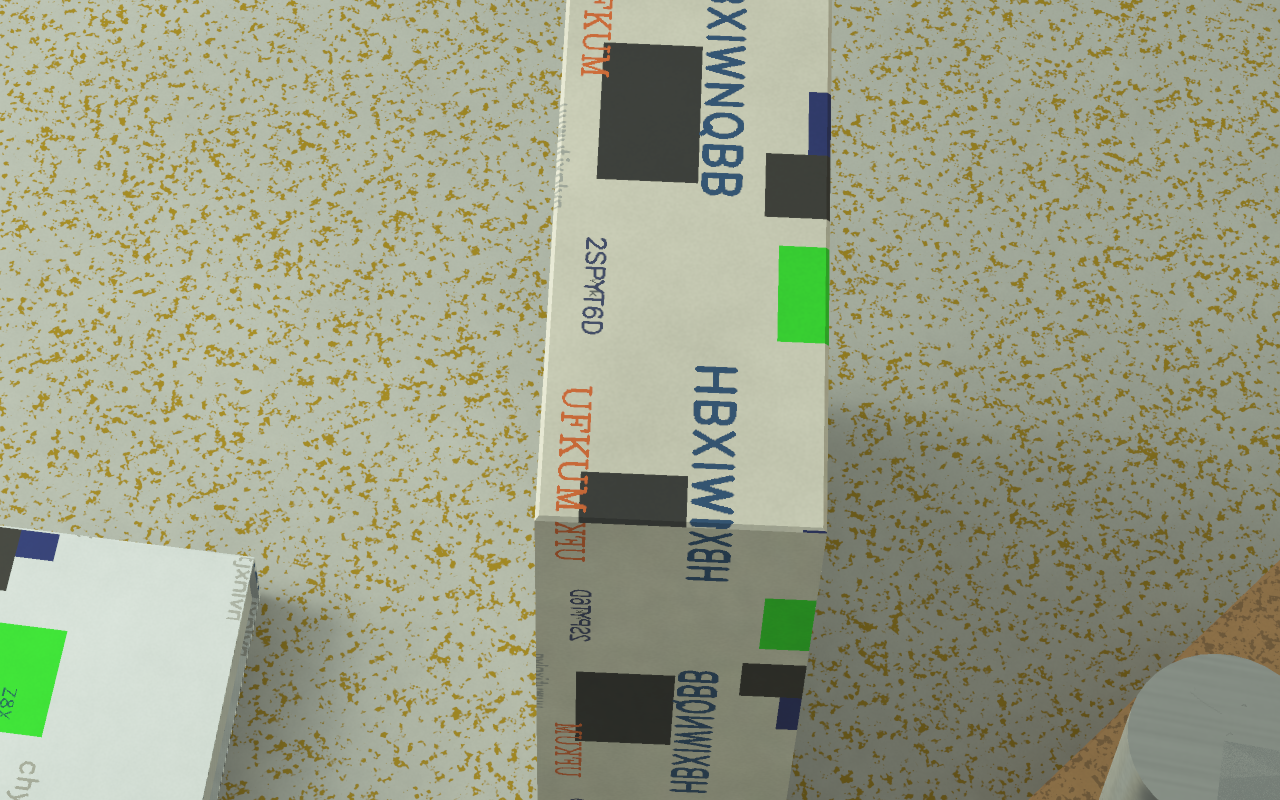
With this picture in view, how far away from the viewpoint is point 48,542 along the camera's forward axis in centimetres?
92.3

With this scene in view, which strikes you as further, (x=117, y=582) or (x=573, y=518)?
(x=117, y=582)

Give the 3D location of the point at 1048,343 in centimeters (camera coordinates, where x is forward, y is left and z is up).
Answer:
(99.3, -12.4, 1.7)

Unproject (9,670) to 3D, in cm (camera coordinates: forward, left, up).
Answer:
(90.3, 17.4, -7.5)

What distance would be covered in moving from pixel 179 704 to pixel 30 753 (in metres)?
0.042

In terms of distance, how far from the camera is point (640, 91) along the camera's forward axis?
0.674 m

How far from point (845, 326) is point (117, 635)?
241mm

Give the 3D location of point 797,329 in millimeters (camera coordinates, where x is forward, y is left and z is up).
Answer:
(646, -31, 14)

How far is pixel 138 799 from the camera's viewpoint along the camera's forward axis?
2.901 feet

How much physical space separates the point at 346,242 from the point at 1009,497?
0.715ft

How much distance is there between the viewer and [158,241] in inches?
39.53

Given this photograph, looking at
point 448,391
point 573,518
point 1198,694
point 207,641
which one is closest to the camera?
point 1198,694

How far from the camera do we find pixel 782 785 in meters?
0.726

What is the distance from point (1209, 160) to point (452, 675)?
296 mm

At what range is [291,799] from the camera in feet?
2.988

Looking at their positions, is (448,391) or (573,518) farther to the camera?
(448,391)

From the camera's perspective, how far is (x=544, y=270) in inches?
39.45

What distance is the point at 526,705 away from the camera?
927mm

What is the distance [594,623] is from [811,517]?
0.196 feet

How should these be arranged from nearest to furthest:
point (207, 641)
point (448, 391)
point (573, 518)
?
point (573, 518), point (207, 641), point (448, 391)

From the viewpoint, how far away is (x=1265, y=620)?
880 mm

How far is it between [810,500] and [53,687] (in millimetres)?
342

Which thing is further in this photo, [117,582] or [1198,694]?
[117,582]
